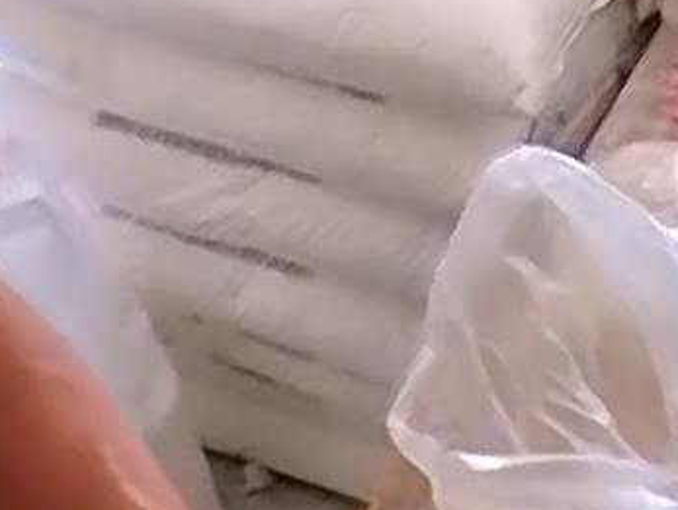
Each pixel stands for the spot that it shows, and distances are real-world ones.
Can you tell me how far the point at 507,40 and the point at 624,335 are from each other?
0.475 metres

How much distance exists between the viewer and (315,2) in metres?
1.203

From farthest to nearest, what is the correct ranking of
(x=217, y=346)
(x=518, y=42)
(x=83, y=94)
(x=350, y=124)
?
(x=217, y=346)
(x=83, y=94)
(x=350, y=124)
(x=518, y=42)

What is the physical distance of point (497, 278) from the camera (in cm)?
70.2

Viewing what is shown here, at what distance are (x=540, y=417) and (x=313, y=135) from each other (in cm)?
65.0

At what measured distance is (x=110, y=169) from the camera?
4.610 feet

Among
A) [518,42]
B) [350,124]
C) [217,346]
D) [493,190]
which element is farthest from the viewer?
[217,346]

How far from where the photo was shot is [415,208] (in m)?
1.228

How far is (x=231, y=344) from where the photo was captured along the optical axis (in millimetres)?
1535

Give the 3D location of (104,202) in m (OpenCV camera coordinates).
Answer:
(-0.241, -0.055, 1.434)

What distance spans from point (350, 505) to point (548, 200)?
972 mm

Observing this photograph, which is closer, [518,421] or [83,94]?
[518,421]

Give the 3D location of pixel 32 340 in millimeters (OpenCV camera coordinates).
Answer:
(-119, 34, 543)

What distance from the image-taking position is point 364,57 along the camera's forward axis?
3.915 ft

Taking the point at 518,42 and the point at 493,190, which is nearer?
the point at 493,190

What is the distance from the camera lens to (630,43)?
133.9 cm

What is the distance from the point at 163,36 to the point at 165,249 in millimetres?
261

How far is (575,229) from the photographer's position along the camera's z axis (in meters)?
0.707

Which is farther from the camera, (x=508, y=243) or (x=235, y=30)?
(x=235, y=30)

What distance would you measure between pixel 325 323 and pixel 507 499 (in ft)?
2.675

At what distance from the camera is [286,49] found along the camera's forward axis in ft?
4.087

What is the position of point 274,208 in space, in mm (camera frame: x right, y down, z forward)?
(-62, -46, 1328)

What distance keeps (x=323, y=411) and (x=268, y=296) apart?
0.492ft
